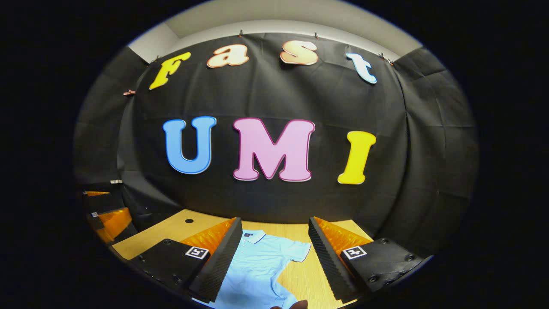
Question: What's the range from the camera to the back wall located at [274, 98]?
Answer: The distance from the camera to the back wall located at [274, 98] is 56.0cm.

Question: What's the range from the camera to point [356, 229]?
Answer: The distance from the camera to point [356, 229] is 54.8cm.

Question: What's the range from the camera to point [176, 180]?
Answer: The distance from the camera to point [176, 180] is 61.3cm.

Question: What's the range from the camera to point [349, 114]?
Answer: The distance from the camera to point [349, 114] is 57.7cm.

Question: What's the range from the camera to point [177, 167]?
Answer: The distance from the camera to point [177, 167] is 58.0cm.

